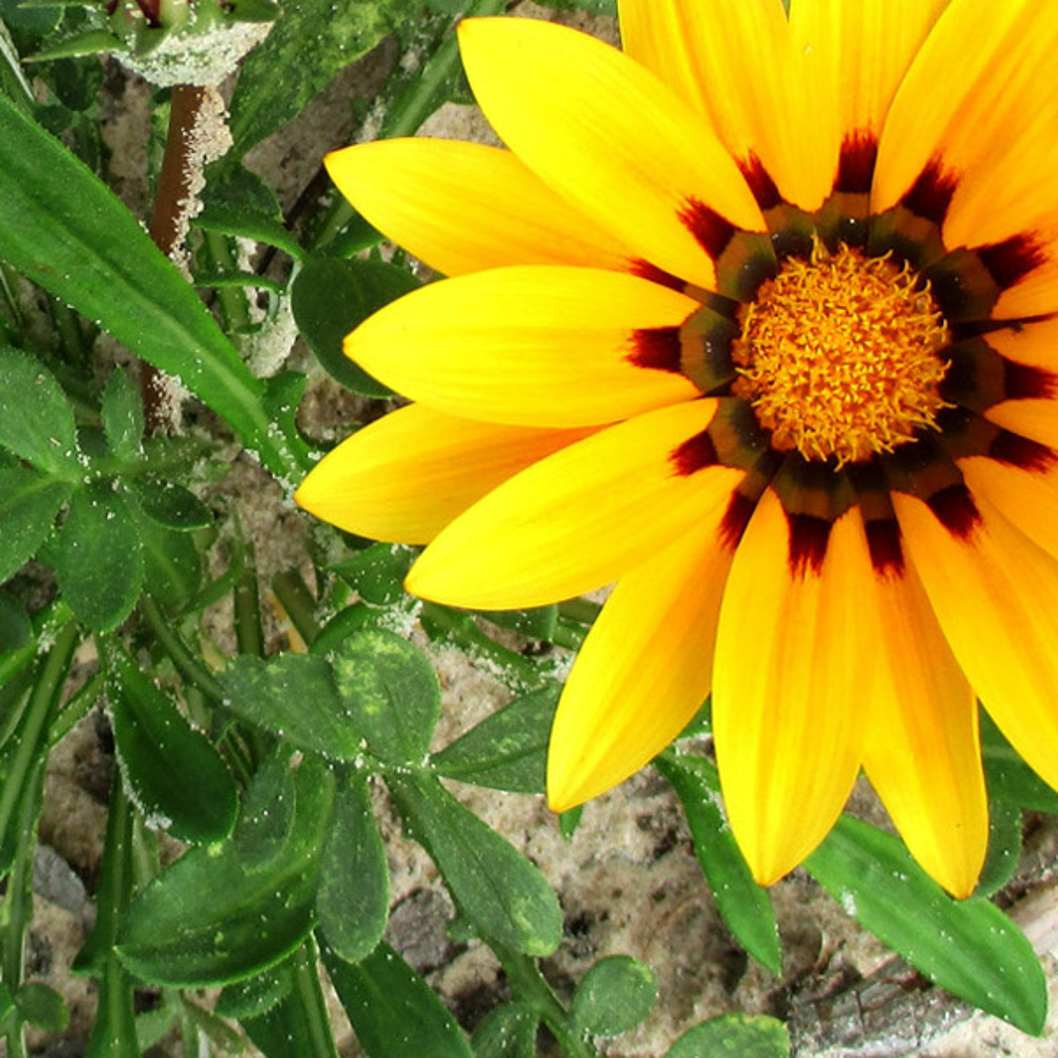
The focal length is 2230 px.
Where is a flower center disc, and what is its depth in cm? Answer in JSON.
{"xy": [842, 356], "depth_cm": 17.6}
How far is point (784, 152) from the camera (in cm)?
16.7
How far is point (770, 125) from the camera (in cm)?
16.5
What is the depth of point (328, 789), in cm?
18.9
